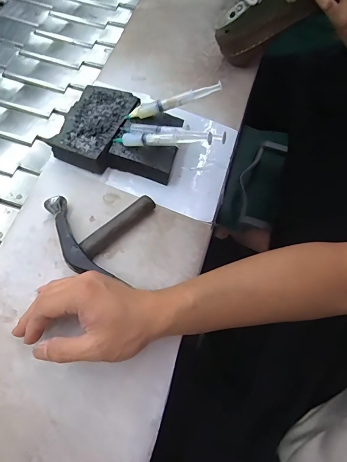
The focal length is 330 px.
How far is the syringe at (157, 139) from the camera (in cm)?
43.0
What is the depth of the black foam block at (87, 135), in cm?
48.2
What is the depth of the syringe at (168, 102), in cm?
46.1
